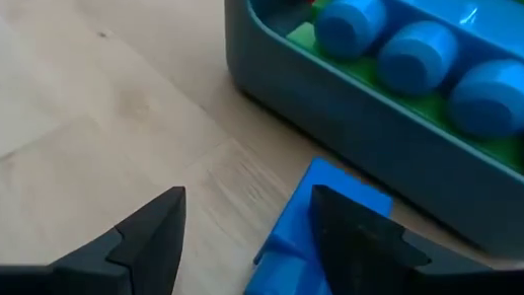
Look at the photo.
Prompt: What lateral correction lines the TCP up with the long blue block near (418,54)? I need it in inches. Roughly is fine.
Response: Right by 3 inches.

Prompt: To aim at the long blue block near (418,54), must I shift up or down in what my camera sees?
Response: Up.

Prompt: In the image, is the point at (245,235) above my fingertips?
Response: No.

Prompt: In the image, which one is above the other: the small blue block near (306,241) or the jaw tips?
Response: The jaw tips.

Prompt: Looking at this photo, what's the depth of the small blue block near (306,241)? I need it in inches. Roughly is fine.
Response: Roughly 4 inches.

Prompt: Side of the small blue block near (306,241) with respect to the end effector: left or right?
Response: Right.

